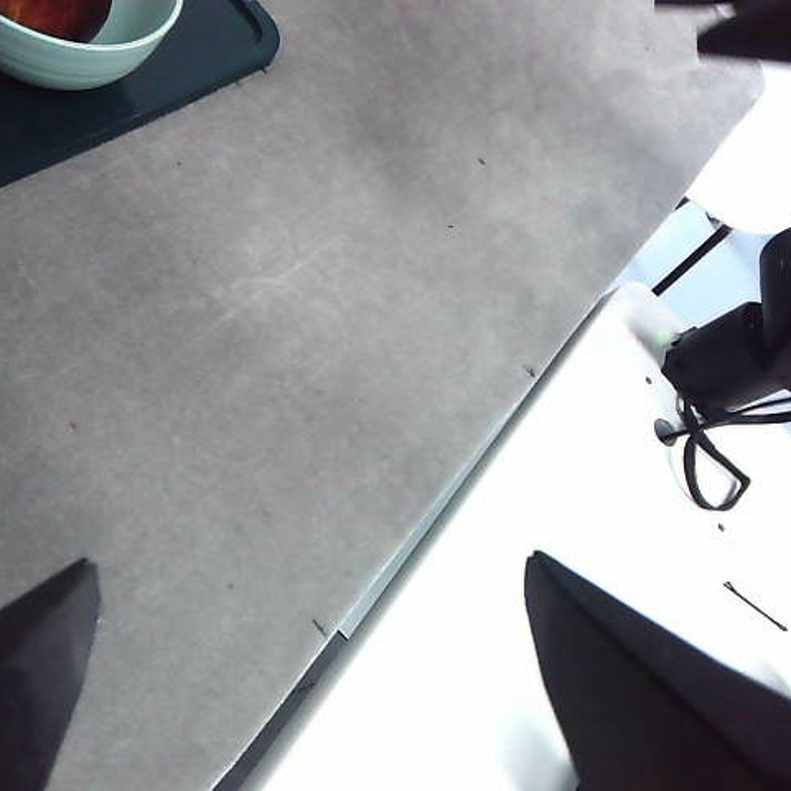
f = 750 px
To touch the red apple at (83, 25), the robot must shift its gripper 111 mm to the left, 111 mm up and 293 mm forward.
